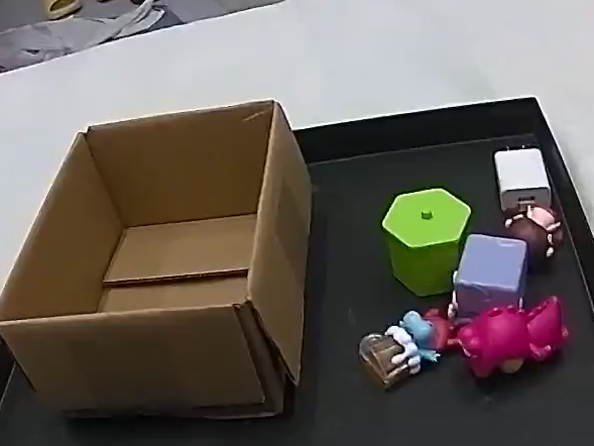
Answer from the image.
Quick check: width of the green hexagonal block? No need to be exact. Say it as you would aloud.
forty-seven millimetres

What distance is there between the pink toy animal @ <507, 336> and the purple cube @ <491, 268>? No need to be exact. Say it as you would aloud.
forty-four millimetres

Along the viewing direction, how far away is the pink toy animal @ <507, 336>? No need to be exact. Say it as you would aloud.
three hundred eighty-nine millimetres

